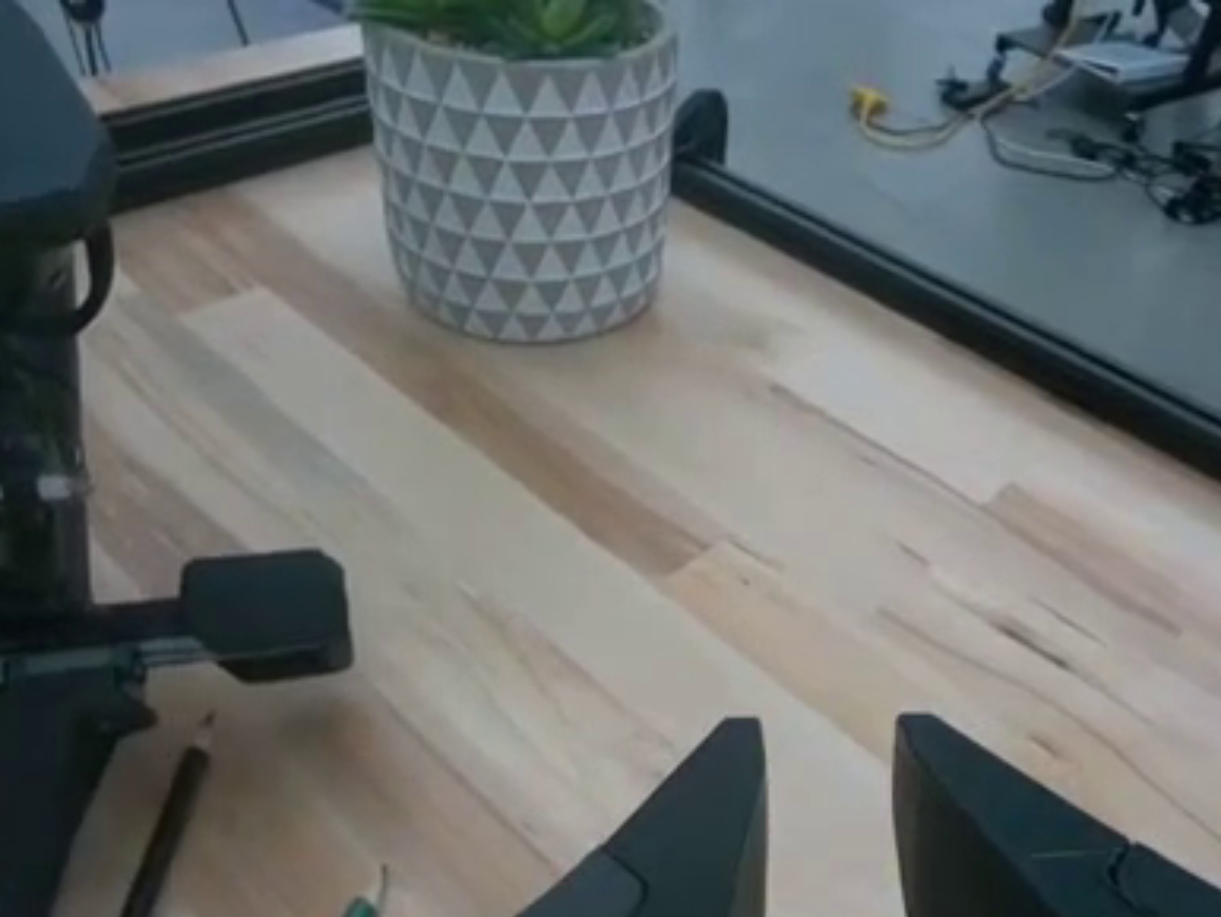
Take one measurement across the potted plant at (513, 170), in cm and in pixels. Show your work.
Actual span ~ 12.3 cm
Opposite edges: (384, 170), (669, 170)
Span in pixels = 669 - 384 = 285 px
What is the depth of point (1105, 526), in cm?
42.4
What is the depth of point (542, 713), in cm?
33.1
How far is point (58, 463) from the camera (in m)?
0.23
